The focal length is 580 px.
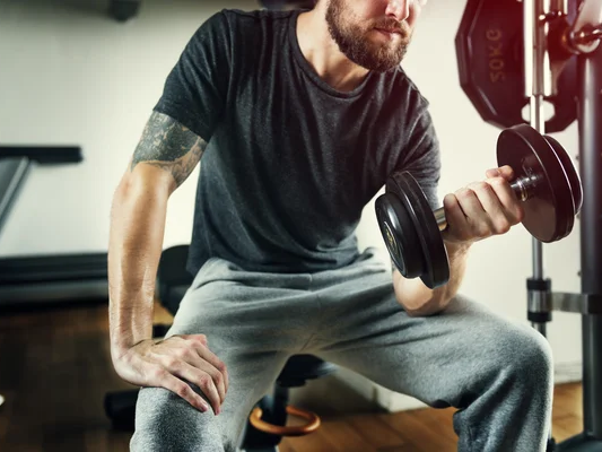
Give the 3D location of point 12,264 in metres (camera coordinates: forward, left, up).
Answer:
(2.04, 1.02, -0.14)

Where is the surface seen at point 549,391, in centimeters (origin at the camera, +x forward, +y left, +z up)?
(92, -40, -26)

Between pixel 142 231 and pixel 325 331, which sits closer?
pixel 142 231

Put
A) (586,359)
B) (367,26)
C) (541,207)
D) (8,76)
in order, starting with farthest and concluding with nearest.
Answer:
1. (8,76)
2. (586,359)
3. (367,26)
4. (541,207)

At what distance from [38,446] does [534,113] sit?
1.44 metres

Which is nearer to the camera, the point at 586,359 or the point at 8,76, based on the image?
the point at 586,359

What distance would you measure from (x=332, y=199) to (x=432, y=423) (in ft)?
2.56

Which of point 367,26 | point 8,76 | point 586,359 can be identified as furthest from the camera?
point 8,76

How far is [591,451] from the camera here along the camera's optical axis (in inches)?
49.0

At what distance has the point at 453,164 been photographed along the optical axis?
4.18 ft

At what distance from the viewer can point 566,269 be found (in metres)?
1.47

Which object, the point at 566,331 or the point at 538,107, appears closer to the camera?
the point at 538,107

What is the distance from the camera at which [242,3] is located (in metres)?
1.31

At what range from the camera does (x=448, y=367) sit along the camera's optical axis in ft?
3.20

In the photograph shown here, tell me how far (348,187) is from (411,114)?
0.19 meters

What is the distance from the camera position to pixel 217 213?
109 cm

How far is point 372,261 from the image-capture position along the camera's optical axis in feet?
3.93

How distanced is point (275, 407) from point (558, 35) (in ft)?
3.42

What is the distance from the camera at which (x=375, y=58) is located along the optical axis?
0.99 metres

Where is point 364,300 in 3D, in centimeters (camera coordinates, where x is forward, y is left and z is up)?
(109, -12, -14)

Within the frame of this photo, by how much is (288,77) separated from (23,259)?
1.39 metres

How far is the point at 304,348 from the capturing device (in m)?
1.07

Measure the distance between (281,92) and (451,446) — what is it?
913mm
